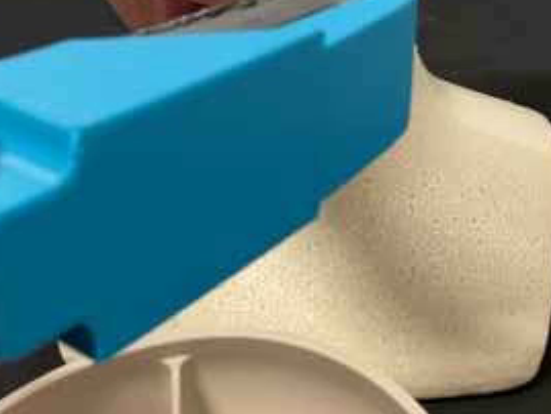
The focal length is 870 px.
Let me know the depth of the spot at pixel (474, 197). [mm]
Somewhere near 343 mm.

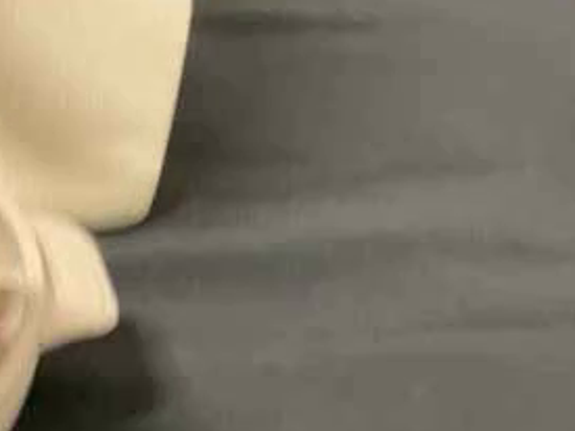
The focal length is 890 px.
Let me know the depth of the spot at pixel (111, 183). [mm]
Somewhere near 328 mm.

